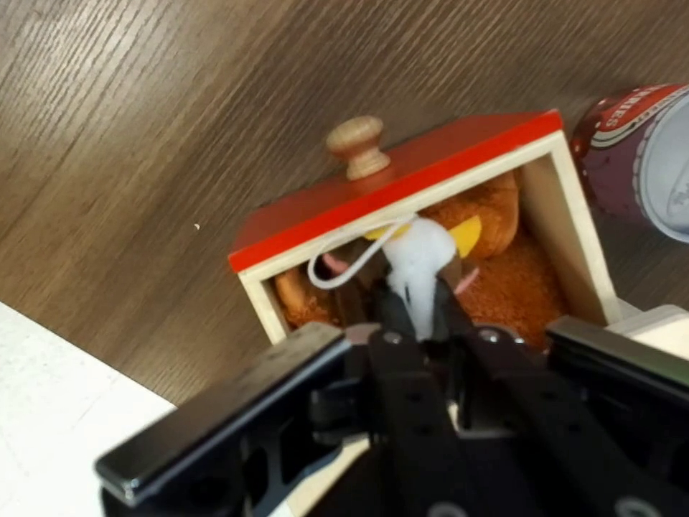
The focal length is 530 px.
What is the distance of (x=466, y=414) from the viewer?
0.129 metres

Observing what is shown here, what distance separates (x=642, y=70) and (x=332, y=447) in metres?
0.249

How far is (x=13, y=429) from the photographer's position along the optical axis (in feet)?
3.420

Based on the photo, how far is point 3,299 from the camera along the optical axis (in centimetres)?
27.1

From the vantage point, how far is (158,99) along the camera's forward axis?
250 millimetres

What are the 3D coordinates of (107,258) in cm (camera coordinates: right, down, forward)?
(-12.4, 0.0, 27.1)

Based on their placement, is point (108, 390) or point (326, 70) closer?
point (326, 70)

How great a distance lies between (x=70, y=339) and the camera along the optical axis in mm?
282

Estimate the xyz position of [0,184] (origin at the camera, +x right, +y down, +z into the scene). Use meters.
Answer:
(-0.169, -0.037, 0.254)

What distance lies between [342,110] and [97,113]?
0.118 metres

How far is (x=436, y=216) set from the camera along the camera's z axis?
0.628ft

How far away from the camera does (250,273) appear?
17.8cm

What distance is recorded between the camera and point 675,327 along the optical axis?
169mm

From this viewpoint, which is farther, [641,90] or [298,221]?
[641,90]

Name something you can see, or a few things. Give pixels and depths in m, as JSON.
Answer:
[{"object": "brown toy", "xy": [419, 248], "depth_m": 0.167}]

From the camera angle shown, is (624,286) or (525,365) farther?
(624,286)

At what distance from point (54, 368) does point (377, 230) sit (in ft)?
3.410

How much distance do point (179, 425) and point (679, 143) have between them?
8.71 inches
